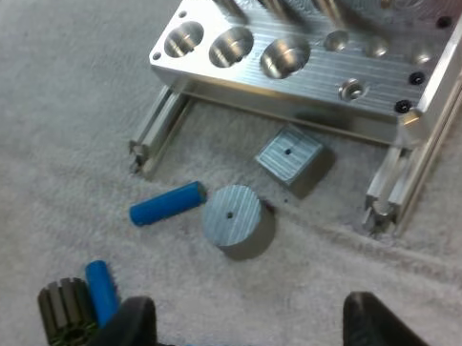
Operator: Tell me how wide the blue cylinder at pixel (179,199) is.
Robot: Approximately 0.7 inches.
